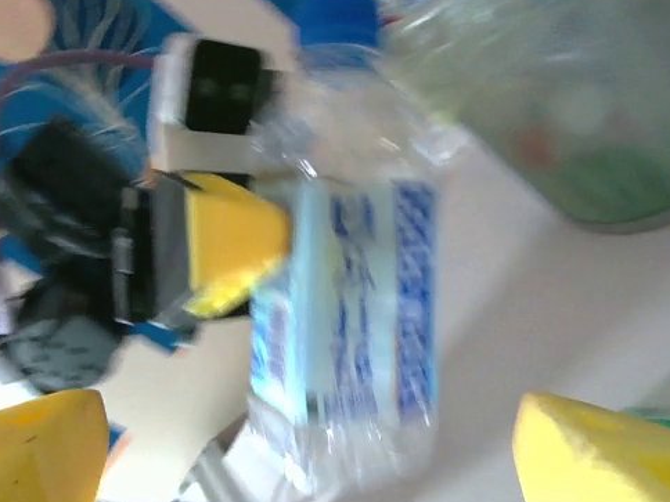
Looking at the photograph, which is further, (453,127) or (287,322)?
(453,127)

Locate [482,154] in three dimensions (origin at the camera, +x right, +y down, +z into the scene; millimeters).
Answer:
(195, -129, 728)

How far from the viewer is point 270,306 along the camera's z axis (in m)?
0.199

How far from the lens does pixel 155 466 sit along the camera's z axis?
80.2cm

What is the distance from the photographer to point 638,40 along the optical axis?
1.165 ft

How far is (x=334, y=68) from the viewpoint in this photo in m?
0.239

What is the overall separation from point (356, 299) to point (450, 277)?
1.511 ft

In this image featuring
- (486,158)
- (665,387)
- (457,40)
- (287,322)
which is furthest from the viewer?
(486,158)

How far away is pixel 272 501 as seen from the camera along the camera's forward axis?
0.647m

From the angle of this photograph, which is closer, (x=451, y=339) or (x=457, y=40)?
(x=457, y=40)

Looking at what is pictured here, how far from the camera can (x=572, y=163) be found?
429 mm

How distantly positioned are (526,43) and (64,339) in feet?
1.097

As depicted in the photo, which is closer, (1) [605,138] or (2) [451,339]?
(1) [605,138]

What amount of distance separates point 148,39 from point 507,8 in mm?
575

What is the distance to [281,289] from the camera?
190mm

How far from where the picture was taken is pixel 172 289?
0.655 feet

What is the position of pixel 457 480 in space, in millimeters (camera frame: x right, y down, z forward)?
(103, 194, 476)

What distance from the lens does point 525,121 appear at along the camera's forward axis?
1.323ft

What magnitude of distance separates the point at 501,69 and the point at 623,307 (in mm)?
223

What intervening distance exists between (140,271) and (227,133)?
77 mm

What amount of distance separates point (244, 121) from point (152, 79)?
0.563m

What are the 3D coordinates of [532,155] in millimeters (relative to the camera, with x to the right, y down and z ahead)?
(156, -76, 435)

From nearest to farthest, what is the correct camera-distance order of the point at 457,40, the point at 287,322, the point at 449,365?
the point at 287,322
the point at 457,40
the point at 449,365
